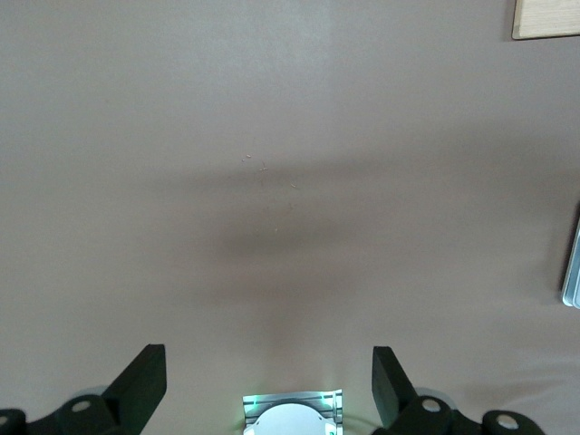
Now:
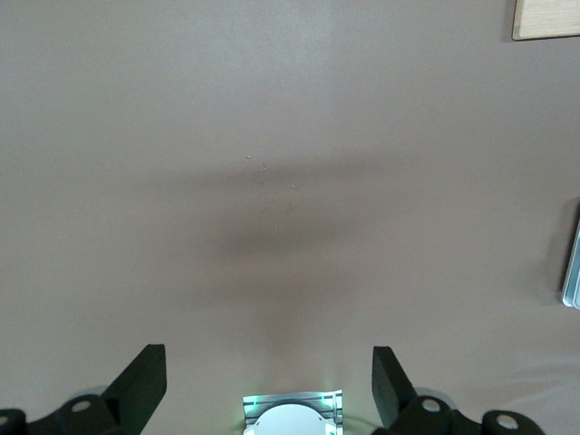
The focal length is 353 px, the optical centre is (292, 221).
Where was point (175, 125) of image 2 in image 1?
[175, 125]
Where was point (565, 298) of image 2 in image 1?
[564, 298]
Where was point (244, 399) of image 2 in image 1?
[244, 398]
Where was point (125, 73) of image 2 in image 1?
[125, 73]
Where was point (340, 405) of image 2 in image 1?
[340, 405]
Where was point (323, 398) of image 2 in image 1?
[322, 397]
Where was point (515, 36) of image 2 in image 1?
[514, 36]
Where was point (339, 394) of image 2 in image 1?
[339, 394]
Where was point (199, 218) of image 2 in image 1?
[199, 218]
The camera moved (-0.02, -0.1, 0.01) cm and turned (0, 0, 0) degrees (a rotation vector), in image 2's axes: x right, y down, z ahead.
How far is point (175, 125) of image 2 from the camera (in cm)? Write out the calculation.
Match in image 1: (175, 125)
Lens distortion: small
Without the rotation = (175, 125) rotated by (0, 0, 0) degrees = (175, 125)
Parallax in x = 175 - 175 = 0 px, too small to triangulate
Depth by eye ~ 50.1 cm
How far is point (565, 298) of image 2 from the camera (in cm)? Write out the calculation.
Match in image 1: (564, 298)
Lens distortion: small
Without the rotation = (564, 298) rotated by (0, 0, 0) degrees = (564, 298)
Parallax in x = 564 - 565 = -1 px, too small to triangulate
Depth by eye ~ 61.7 cm
